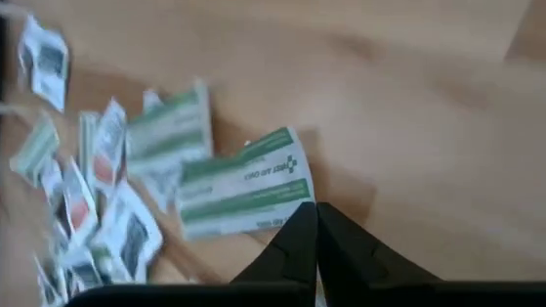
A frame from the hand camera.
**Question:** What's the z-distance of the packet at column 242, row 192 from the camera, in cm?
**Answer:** 13.5 cm

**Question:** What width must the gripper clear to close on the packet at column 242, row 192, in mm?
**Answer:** 32 mm

